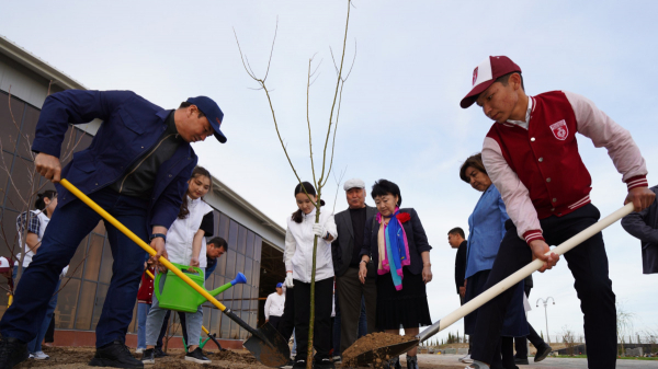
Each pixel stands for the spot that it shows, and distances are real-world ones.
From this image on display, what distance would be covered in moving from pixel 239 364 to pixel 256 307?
1619 centimetres

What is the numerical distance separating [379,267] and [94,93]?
291 cm

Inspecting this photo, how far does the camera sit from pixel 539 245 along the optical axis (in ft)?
7.79

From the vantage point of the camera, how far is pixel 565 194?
2.44 meters

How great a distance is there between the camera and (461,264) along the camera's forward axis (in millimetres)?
6020

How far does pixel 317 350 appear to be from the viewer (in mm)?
3965

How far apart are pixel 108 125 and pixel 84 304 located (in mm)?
9108

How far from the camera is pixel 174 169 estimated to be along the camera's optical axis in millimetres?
3123

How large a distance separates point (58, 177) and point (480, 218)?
3.39 meters

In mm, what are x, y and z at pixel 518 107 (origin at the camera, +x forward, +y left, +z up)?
(2543, -1096, 445)

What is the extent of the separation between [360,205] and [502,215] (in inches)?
70.8

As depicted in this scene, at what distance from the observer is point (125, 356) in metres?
2.71

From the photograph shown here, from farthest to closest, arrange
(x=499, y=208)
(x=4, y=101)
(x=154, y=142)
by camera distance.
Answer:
(x=4, y=101)
(x=499, y=208)
(x=154, y=142)

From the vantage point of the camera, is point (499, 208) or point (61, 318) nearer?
point (499, 208)

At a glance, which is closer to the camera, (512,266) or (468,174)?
(512,266)

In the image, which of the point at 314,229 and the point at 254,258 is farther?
the point at 254,258

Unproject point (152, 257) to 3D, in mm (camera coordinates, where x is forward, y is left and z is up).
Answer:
(3018, 1210, -505)

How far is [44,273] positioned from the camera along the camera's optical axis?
2607 mm

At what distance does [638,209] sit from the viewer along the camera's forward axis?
8.48ft

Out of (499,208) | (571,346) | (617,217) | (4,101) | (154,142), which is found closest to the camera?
(617,217)

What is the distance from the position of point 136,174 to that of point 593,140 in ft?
9.48

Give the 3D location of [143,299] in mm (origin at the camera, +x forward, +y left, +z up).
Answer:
(5109, 2163, -1340)

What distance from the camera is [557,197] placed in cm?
246
